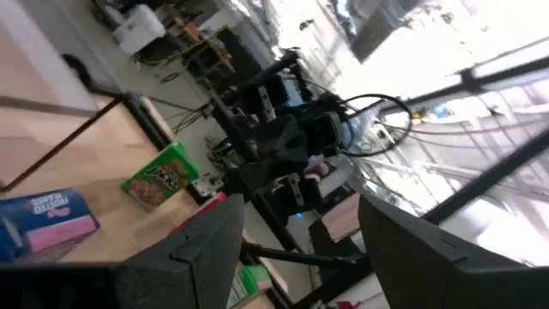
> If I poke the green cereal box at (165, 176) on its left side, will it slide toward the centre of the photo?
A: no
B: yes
B
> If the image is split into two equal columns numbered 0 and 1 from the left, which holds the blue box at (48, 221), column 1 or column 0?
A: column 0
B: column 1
A
